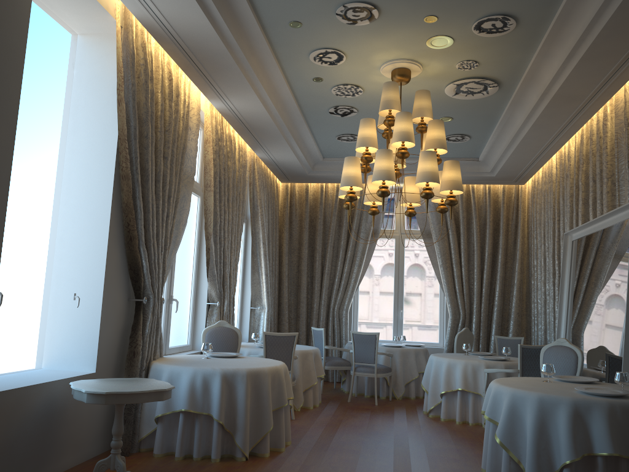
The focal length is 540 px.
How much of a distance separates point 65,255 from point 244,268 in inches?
207

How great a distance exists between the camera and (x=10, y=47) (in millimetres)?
3794

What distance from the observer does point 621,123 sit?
21.5 feet

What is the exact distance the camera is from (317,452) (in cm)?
549

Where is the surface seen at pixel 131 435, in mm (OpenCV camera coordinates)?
(-1709, 1864, 5095)

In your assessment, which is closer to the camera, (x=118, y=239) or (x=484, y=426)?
(x=118, y=239)

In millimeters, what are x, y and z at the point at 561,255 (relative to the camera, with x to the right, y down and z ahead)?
(3884, 305, 8579)

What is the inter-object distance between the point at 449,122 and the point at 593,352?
3844 millimetres

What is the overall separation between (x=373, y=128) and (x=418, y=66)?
3.25 feet

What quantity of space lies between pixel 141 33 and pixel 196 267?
135 inches

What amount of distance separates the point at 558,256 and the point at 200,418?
20.8 ft

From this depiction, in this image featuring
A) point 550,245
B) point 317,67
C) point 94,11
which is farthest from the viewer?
point 550,245

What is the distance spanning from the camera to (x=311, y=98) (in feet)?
24.8

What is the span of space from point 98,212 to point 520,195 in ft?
27.6

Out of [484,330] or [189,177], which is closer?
[189,177]

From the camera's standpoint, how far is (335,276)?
439 inches

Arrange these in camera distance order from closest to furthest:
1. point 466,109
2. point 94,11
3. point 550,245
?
point 94,11, point 466,109, point 550,245

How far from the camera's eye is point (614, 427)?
4.12 meters

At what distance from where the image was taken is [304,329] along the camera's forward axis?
36.1 ft

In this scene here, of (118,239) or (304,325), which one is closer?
(118,239)

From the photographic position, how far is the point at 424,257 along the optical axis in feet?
58.2

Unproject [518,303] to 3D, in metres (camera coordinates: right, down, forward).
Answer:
(3.93, 1.29, 10.49)

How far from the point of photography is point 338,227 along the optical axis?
11.4 m
